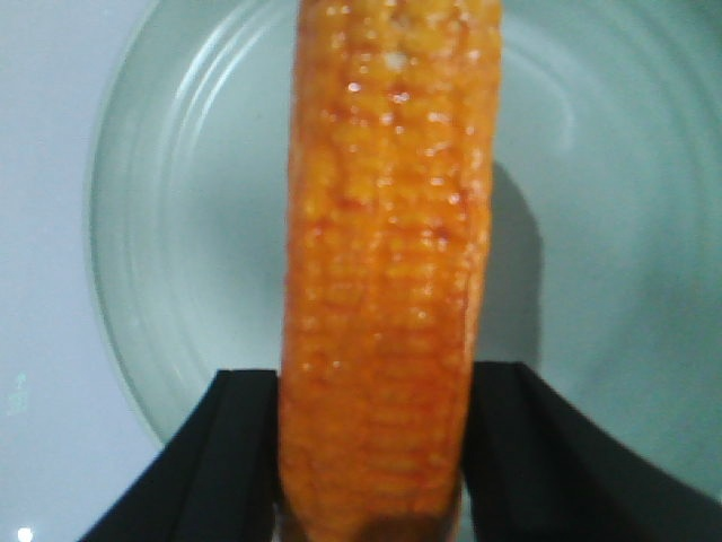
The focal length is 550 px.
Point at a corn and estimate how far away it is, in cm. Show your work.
Position in the image: (397, 84)
Endpoints: (289, 263), (481, 276)
Size in the image = √((481 - 289)² + (276 - 263)²) = 192 px
Real size ≈ 3.3 cm
Distance = focal length × real size / size in the image = 550 × 3.3 / 192 = 9.5 cm
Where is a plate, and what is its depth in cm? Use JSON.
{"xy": [605, 288], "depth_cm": 15.0}
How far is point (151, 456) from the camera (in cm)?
21.1
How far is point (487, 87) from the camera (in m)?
0.091
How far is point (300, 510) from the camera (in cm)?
9.9
